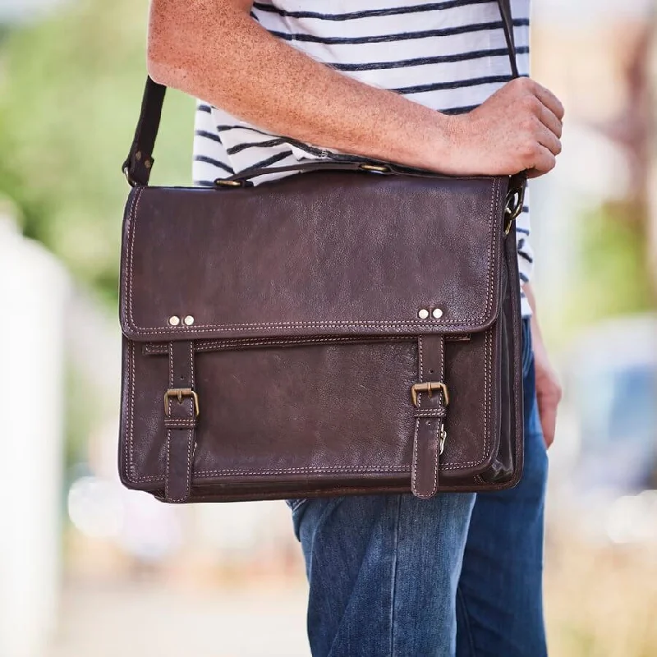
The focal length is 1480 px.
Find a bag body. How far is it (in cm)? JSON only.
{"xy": [320, 337], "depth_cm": 141.6}
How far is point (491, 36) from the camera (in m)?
1.474
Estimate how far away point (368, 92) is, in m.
1.404
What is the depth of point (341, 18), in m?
1.446
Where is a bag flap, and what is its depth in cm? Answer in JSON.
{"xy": [314, 257], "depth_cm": 142.3}
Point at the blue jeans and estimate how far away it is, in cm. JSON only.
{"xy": [431, 564], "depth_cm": 139.7}
